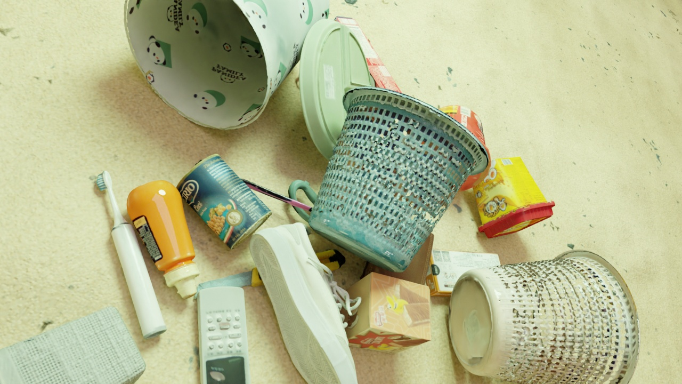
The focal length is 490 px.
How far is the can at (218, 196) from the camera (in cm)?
65.9
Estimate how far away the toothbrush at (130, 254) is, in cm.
59.7
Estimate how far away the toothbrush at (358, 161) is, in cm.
84.4
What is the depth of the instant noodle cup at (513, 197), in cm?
89.5
